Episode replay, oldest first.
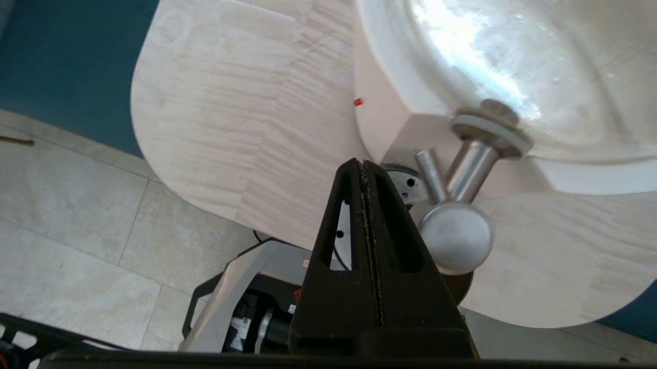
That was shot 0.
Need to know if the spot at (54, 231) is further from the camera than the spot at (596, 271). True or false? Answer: True.
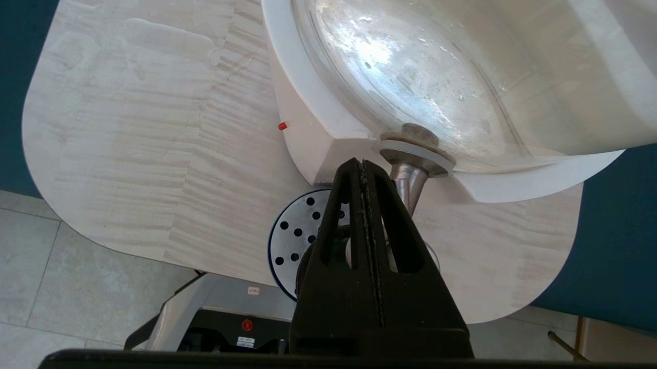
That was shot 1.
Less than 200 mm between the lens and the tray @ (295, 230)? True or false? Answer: False.
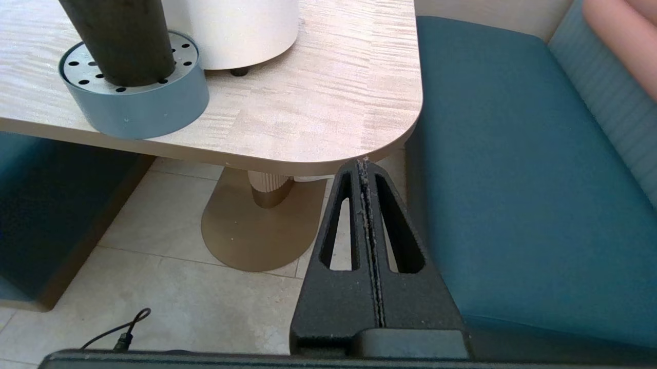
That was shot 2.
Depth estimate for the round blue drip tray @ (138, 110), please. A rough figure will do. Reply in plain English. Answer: The image puts the round blue drip tray @ (138, 110) at a depth of 293 mm.
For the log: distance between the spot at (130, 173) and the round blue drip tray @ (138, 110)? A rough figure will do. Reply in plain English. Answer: Measured point to point, the spot at (130, 173) and the round blue drip tray @ (138, 110) are 940 mm apart.
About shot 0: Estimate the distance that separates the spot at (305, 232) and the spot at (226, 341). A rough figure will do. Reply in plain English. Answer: distance from the spot at (305, 232) to the spot at (226, 341) is roughly 726 mm
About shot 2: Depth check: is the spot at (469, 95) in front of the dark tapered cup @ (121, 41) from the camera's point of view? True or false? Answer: False.
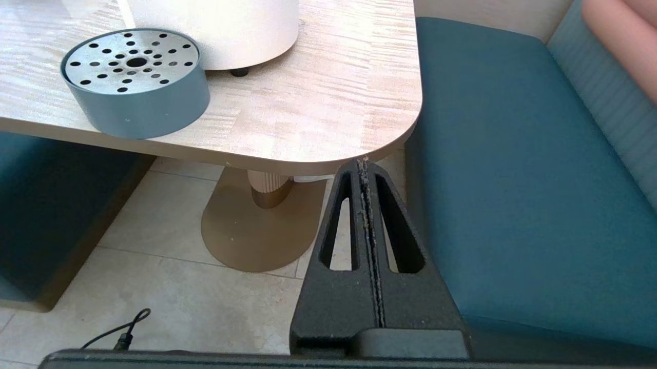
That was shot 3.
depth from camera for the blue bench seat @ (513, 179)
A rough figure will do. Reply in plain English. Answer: As far as I can tell, the blue bench seat @ (513, 179) is 750 mm from the camera.
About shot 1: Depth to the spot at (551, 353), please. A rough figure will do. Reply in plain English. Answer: As far as I can tell, the spot at (551, 353) is 1106 mm from the camera.
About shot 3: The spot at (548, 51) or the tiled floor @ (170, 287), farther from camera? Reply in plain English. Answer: Comparing the spot at (548, 51) with the tiled floor @ (170, 287), the object at greater depth is the spot at (548, 51).
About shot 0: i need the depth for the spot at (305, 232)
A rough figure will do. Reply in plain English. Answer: The camera depth at the spot at (305, 232) is 385 mm.
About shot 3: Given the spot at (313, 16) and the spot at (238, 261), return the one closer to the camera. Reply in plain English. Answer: Of the spot at (313, 16) and the spot at (238, 261), the lower depth value goes to the spot at (313, 16).
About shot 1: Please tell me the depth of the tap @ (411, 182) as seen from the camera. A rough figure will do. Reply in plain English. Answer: The estimated depth of the tap @ (411, 182) from the camera is 142 mm.
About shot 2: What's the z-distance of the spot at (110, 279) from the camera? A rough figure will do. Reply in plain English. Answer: The camera sees the spot at (110, 279) at a depth of 957 mm.
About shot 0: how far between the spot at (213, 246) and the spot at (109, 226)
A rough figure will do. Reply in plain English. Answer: The distance from the spot at (213, 246) to the spot at (109, 226) is 411 mm.
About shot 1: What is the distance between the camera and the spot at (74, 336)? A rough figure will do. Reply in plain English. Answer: Looking through the camera, the spot at (74, 336) is about 1027 mm away.
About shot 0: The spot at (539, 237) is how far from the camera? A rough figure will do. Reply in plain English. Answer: The z-distance from the camera to the spot at (539, 237) is 364 mm.
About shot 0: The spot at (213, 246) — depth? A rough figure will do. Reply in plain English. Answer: From the lens, the spot at (213, 246) is about 1165 mm away.
